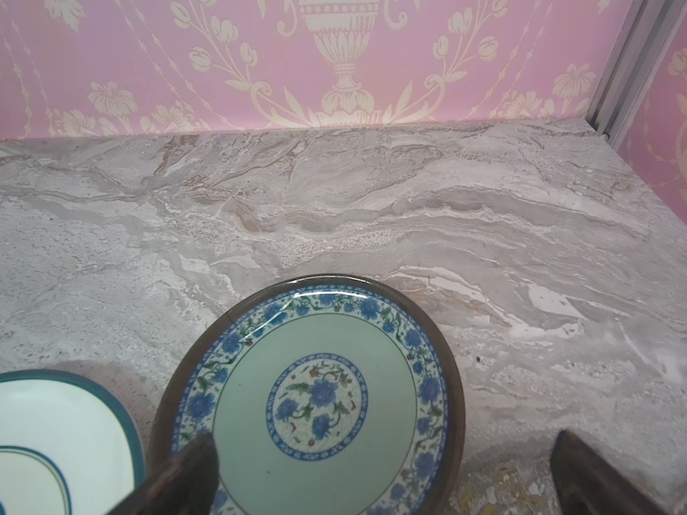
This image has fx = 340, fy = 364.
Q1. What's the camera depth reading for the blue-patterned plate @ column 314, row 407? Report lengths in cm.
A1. About 18.5cm.

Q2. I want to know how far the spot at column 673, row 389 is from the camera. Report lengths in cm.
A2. About 16.7cm.

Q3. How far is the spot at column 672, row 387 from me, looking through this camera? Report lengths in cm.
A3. About 16.8cm.

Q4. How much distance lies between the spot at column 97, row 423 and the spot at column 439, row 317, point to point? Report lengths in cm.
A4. About 19.2cm.

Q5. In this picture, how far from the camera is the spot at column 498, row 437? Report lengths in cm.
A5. About 16.5cm.

